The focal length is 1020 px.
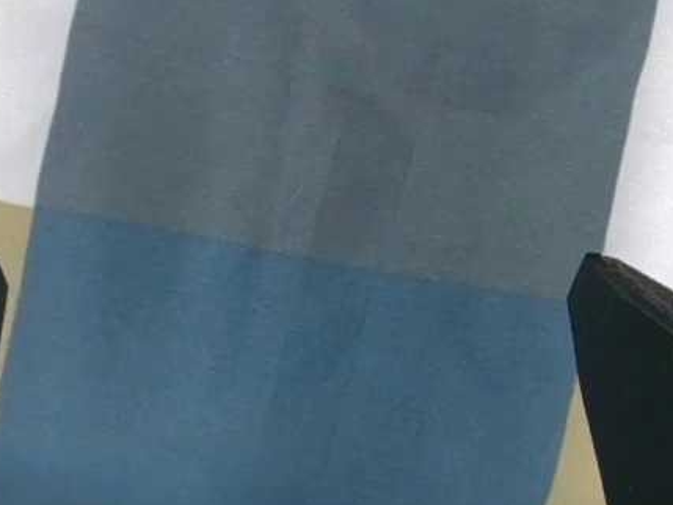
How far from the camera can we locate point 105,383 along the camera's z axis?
0.293 metres

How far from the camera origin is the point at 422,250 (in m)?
0.293

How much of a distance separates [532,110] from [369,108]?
47mm

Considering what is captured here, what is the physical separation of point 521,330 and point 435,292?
2.8 centimetres

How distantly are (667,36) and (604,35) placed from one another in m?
0.019

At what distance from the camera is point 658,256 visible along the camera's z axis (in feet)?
0.989

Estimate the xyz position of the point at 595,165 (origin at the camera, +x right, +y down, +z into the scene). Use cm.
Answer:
(7.4, -2.6, 29.6)

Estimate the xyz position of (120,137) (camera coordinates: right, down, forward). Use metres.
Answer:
(-0.061, -0.033, 0.282)

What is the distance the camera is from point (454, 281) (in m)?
0.296

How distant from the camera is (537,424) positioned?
30.7 cm

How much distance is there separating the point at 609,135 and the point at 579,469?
0.099 m

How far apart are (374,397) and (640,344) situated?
0.181 meters

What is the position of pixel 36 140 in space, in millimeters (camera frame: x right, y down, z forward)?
(-84, -32, 281)

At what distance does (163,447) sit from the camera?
0.985 ft

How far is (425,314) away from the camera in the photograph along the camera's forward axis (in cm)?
29.7

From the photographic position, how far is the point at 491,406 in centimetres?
30.4

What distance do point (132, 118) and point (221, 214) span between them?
37 millimetres

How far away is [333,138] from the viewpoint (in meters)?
0.287
